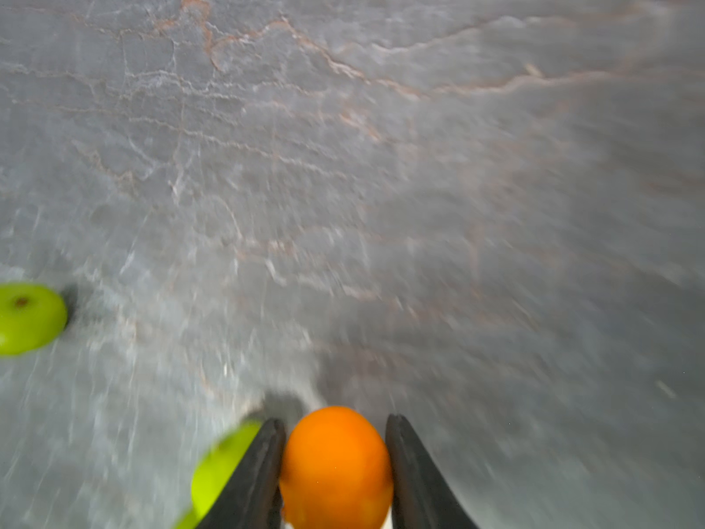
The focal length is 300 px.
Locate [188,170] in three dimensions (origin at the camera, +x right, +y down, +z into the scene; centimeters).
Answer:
(-7.5, -4.0, 13.1)

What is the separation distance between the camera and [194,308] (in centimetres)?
12.7

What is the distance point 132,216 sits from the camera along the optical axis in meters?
0.135

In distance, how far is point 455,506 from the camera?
0.062 metres

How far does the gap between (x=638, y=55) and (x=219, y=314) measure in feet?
0.580

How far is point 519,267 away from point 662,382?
52 mm

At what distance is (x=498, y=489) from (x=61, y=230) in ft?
0.720

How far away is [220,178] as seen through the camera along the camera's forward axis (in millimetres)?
128

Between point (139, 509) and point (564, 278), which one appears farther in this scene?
point (139, 509)

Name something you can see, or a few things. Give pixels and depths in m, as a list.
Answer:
- orange [335,467]: 0.073 m

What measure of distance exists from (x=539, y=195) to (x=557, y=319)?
0.041m

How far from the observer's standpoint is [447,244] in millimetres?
112

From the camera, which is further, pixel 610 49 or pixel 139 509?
pixel 139 509

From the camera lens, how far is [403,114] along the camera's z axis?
11.7 cm

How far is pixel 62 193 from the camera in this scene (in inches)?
5.60

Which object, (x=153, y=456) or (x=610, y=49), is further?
(x=153, y=456)

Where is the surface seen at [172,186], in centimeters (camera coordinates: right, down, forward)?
(-8.3, -3.4, 13.2)

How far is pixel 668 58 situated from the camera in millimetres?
104
